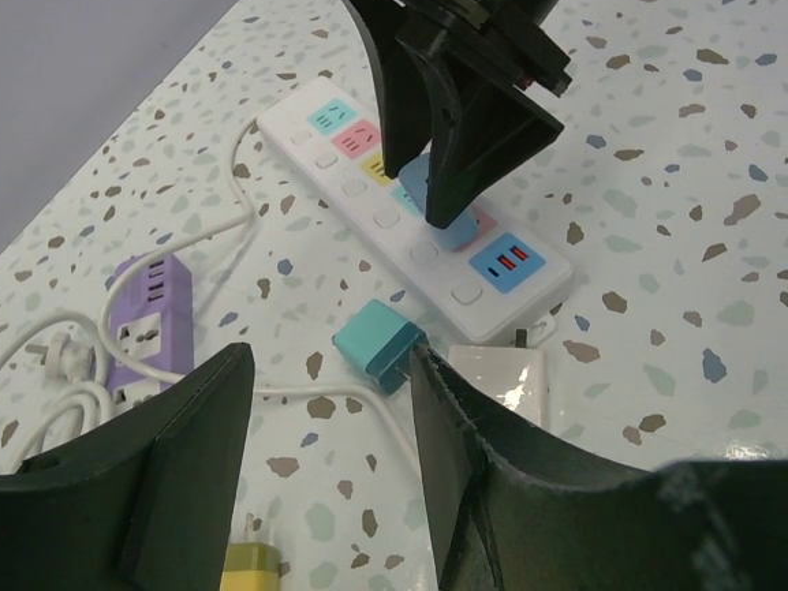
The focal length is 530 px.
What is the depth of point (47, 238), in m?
0.502
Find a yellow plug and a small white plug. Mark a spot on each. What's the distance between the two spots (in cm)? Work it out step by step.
Yellow plug: pixel (251, 563), depth: about 26.4 cm
Small white plug: pixel (67, 359), depth: about 37.8 cm
Difference across the image: about 17.6 cm
Depth difference = 37.8 - 26.4 = 11.4 cm
Straight-line distance = sqrt(difference across the image^2 + depth difference^2) = sqrt(17.6^2 + 11.4^2) = 21.0 cm
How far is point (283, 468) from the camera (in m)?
0.315
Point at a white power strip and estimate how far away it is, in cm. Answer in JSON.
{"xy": [501, 283], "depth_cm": 31.5}
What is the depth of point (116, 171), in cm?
53.6
